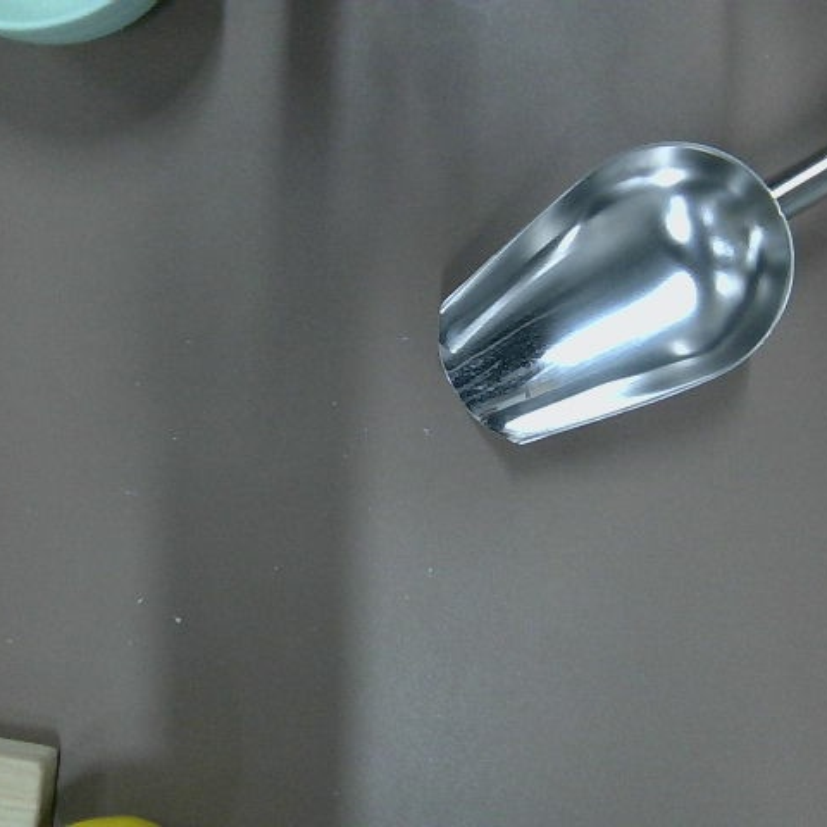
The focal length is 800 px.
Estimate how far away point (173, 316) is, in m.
0.365
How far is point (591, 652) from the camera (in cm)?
36.2
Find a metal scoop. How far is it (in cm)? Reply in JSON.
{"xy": [648, 283], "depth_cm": 33.4}
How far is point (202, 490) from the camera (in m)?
0.366
